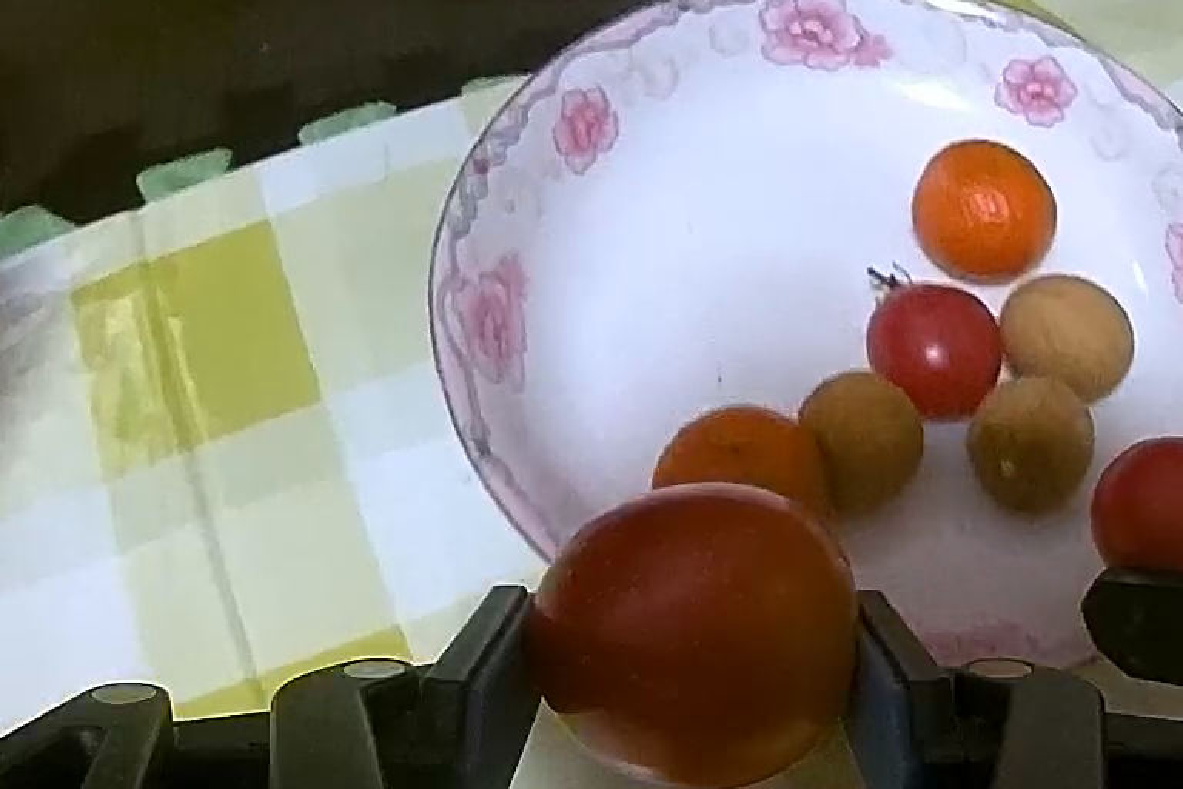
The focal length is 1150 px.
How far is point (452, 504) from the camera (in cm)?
23.7
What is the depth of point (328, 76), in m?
0.286
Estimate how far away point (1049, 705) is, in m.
0.098
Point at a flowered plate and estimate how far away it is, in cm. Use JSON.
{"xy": [664, 231], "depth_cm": 26.6}
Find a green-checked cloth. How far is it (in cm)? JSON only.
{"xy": [159, 447], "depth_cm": 24.0}
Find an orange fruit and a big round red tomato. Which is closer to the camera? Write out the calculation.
Orange fruit: pixel (980, 210), depth ≈ 24.7 cm
Big round red tomato: pixel (689, 641), depth ≈ 12.7 cm
Comparison: 12.7 < 24.7
Closer: big round red tomato
